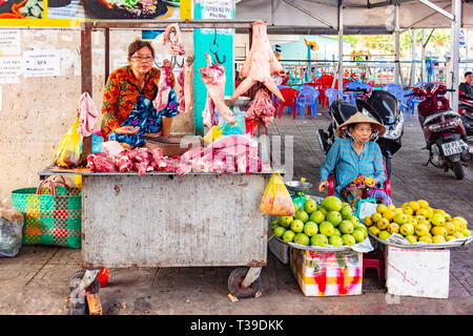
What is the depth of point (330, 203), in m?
4.160
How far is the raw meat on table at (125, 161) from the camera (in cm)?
353.3
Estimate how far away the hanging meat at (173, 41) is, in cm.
397.5
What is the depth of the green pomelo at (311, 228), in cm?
391.0
